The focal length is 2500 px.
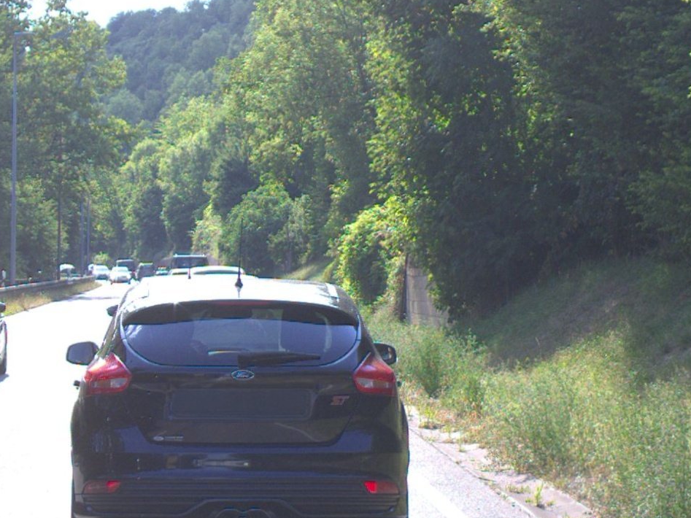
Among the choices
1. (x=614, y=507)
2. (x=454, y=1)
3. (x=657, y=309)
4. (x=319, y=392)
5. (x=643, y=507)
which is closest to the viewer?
(x=319, y=392)

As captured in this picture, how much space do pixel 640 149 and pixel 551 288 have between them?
24.5 ft

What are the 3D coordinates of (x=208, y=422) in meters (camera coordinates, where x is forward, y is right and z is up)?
(12.41, -0.68, -0.81)

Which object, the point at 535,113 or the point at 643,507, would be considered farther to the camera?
the point at 535,113

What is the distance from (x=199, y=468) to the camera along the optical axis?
12351 millimetres

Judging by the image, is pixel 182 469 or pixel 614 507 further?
pixel 614 507

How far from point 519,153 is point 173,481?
88.9 feet

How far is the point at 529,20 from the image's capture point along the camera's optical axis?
31.9 m

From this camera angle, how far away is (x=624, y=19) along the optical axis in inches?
1182

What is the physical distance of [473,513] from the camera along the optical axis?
15.5m

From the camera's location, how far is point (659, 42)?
28788 millimetres

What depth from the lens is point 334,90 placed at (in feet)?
256

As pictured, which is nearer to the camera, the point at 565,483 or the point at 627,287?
the point at 565,483

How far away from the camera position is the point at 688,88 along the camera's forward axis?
26.8 meters

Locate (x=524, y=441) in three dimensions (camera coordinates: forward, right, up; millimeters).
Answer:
(19199, 1365, -1389)

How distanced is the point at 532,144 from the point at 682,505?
2575cm

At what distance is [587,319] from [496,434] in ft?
37.1

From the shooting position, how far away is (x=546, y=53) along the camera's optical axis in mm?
33356

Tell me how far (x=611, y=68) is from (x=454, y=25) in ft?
30.5

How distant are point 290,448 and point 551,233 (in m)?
27.2

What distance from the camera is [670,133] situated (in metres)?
31.9

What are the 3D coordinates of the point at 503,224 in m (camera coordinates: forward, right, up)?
(39.54, 2.48, 0.54)

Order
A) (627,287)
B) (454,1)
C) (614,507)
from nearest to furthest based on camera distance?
(614,507) < (627,287) < (454,1)
